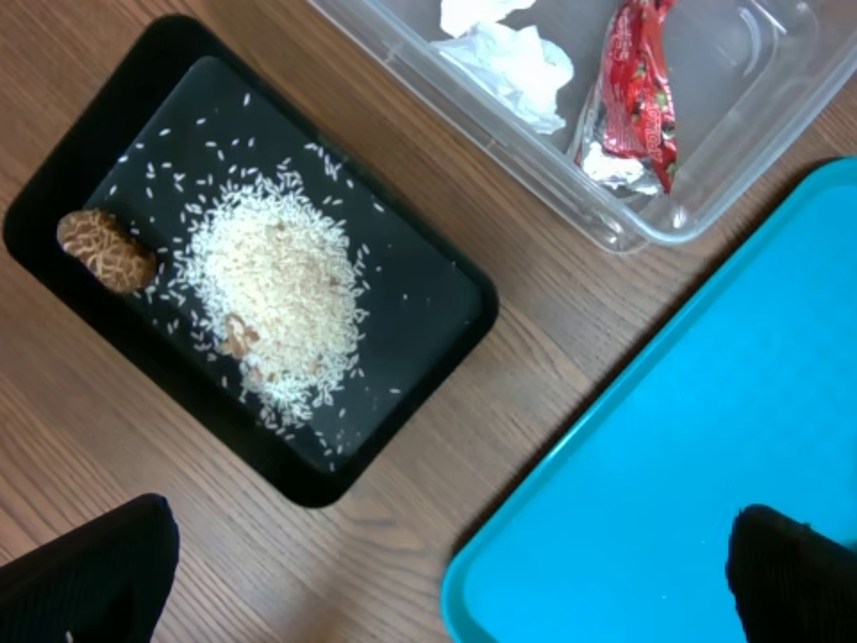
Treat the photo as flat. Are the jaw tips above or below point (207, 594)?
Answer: Above.
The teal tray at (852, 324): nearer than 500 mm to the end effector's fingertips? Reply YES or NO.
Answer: YES.
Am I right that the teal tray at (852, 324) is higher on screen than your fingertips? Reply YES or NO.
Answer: YES.
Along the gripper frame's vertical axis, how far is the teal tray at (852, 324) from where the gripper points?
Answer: 91 mm down.
